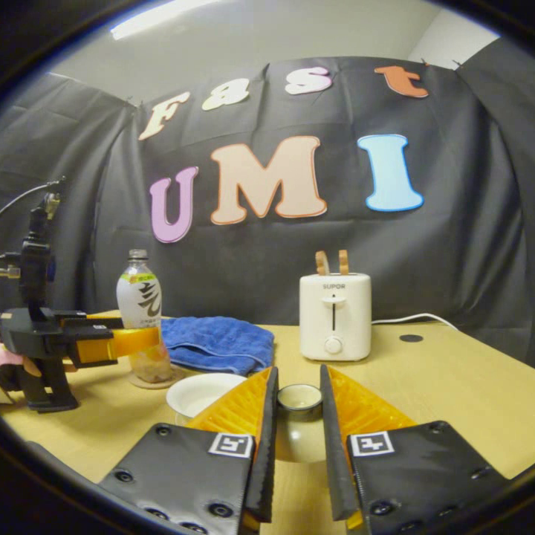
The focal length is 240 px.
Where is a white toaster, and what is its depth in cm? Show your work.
Position in the image: (335, 294)
Opposite edges: (299, 317), (371, 317)
Size in the image = 371 - 299 = 72 px
Real size ~ 12.8 cm
Distance from the camera = focal length * real size / size in the image = 240 * 12.8 / 72 = 42.7 cm
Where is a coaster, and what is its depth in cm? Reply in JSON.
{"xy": [137, 381], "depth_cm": 26.4}
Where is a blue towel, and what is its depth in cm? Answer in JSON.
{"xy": [216, 344], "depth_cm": 40.3}
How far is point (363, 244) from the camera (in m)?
0.68
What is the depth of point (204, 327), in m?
0.46
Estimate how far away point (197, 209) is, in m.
0.76
